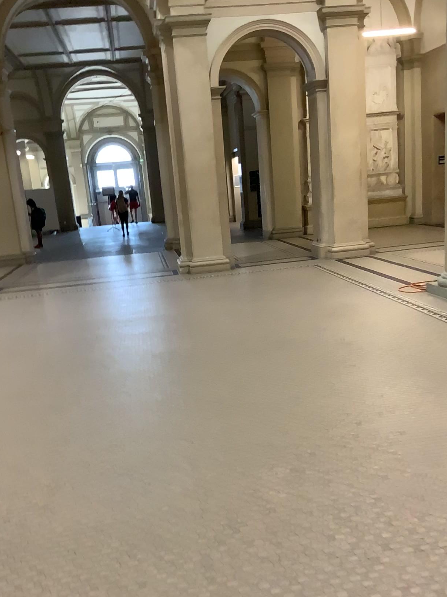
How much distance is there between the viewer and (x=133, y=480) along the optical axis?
3149 mm

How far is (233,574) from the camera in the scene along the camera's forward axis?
233cm

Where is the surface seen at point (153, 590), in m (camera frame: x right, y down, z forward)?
(-0.27, 1.15, 2.27)

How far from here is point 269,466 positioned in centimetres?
319

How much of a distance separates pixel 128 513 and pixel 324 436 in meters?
1.29

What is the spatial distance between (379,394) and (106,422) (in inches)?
74.8

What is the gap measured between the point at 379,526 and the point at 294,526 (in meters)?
0.37

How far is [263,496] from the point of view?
9.44 ft

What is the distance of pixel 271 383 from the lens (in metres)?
4.48

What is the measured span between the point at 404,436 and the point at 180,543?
61.5 inches

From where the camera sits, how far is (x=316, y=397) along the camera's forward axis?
414 centimetres

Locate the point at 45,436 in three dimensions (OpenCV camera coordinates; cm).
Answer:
(-117, 90, 381)

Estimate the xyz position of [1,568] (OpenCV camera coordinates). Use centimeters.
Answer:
(-95, 116, 248)

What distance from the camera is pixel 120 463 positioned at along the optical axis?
3354 millimetres

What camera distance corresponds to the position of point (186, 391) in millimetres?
4445

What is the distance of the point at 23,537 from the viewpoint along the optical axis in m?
2.69
